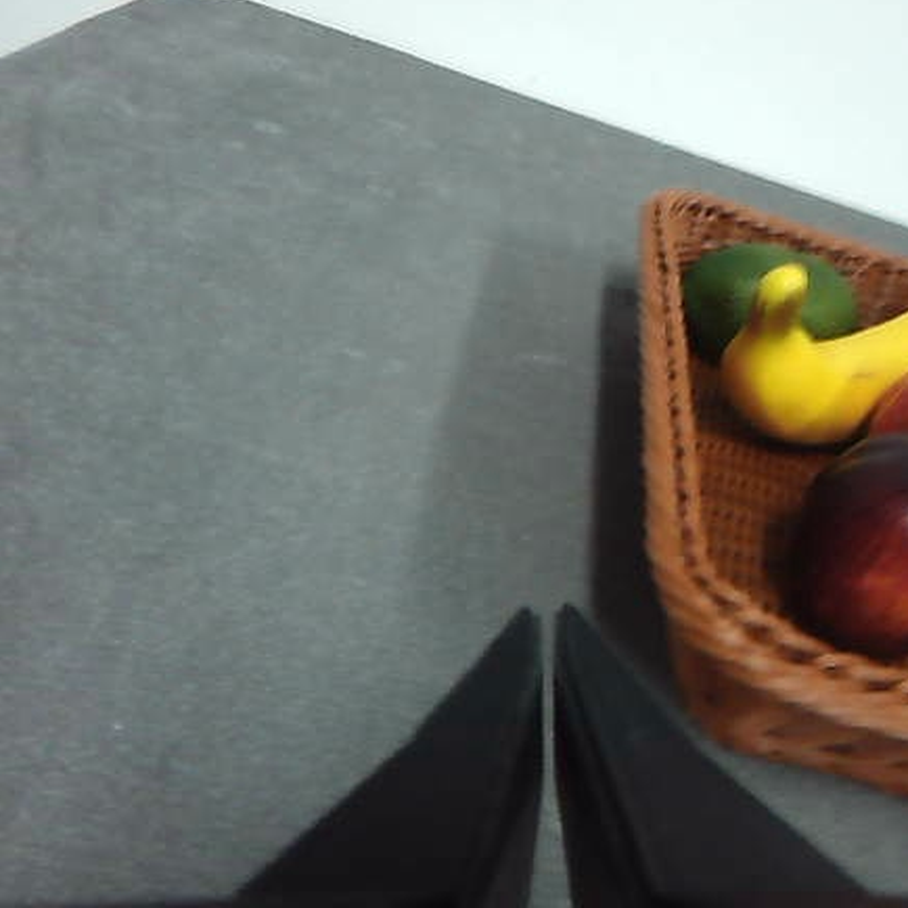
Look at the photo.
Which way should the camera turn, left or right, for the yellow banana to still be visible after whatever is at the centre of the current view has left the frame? right
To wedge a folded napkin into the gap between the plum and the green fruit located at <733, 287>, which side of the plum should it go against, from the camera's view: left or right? left
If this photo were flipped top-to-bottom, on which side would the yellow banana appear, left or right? right
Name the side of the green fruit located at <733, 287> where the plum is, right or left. right
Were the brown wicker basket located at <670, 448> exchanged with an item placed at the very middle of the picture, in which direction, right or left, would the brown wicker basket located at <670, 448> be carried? left
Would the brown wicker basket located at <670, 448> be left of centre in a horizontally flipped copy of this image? yes
